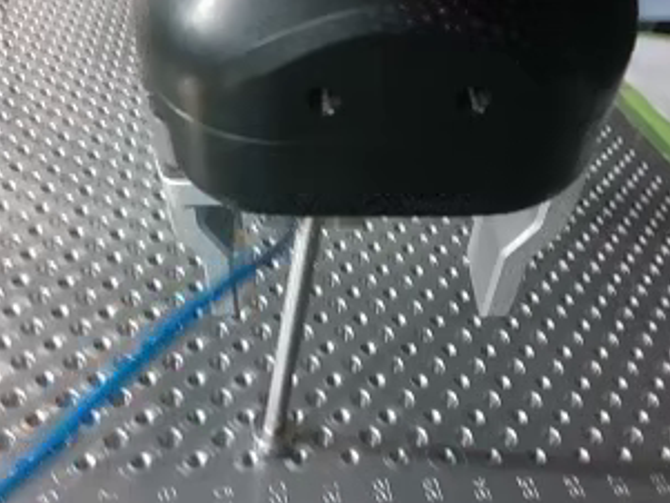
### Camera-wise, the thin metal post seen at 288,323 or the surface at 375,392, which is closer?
the thin metal post seen at 288,323

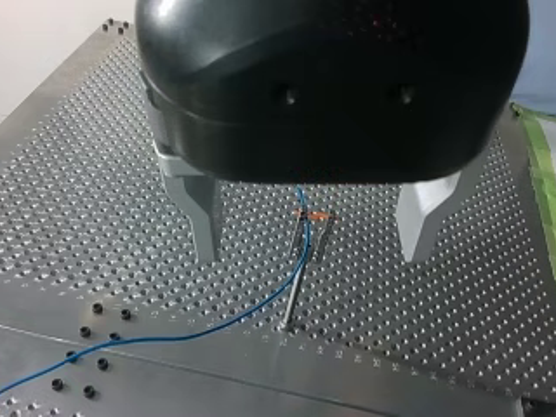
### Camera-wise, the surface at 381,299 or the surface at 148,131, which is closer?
the surface at 381,299

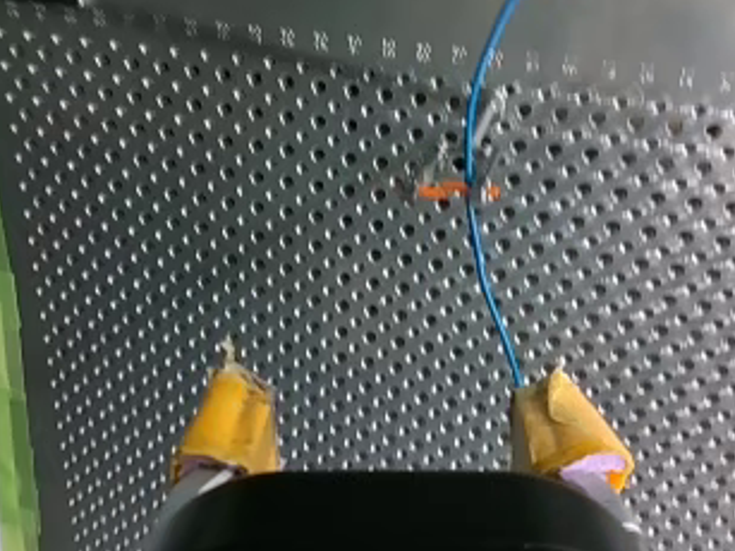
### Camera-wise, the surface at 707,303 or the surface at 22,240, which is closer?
the surface at 707,303

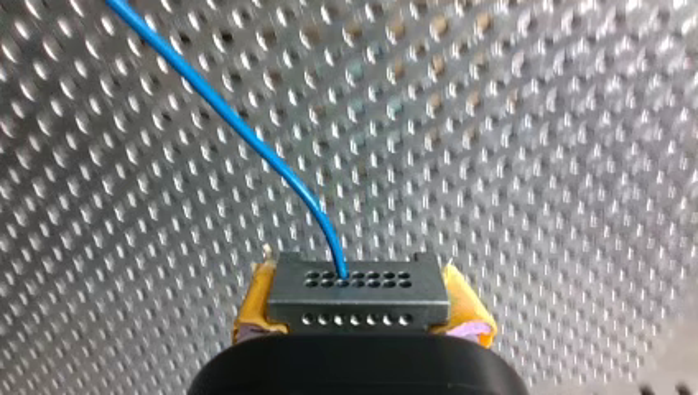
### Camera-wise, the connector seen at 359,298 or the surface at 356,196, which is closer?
the connector seen at 359,298

